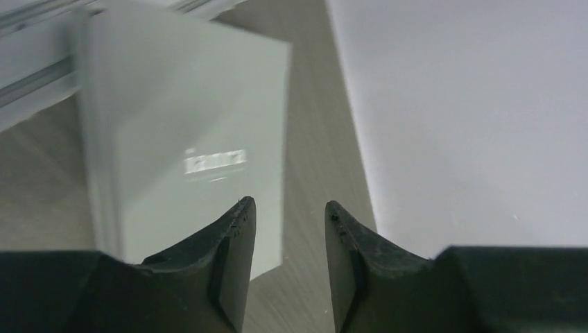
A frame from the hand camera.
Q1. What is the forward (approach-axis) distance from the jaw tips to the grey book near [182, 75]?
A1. The fingertips would draw level with the grey book near [182, 75] after a forward move of 89 mm.

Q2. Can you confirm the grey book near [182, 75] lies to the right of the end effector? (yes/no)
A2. No.

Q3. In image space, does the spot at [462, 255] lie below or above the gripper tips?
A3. The spot at [462, 255] appears below the gripper tips in the image.

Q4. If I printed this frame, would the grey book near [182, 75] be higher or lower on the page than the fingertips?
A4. The grey book near [182, 75] is higher in the frame.

